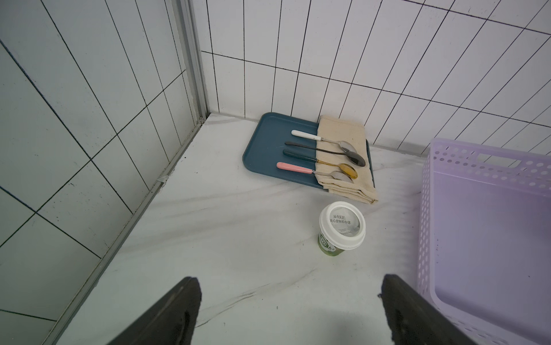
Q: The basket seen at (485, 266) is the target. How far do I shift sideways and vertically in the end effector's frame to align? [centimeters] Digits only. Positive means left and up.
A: (-34.9, -19.8)
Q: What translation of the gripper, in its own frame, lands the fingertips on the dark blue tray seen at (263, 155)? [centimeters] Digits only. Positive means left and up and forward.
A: (4.9, -8.6, 37.2)
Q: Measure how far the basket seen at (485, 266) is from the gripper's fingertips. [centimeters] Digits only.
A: 43.5
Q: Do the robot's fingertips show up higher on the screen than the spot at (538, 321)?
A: yes
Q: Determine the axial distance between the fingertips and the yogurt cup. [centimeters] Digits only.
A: 14.7
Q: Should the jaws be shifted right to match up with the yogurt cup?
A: yes
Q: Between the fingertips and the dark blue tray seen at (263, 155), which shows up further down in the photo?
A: the fingertips
